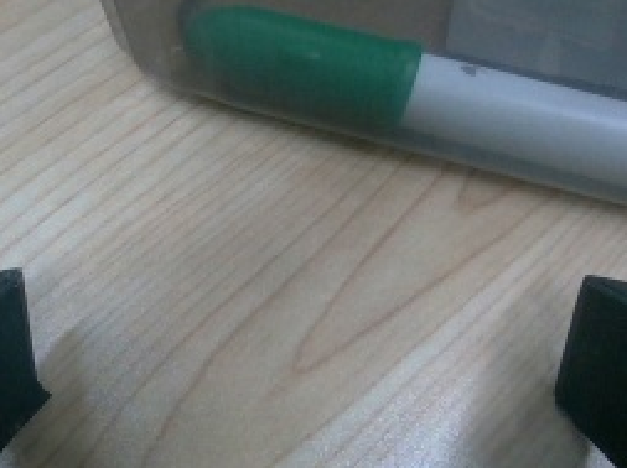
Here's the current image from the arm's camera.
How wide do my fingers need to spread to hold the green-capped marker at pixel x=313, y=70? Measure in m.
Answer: around 0.02 m
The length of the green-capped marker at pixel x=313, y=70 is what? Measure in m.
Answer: around 0.05 m
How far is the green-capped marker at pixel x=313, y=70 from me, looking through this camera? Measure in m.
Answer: around 0.11 m
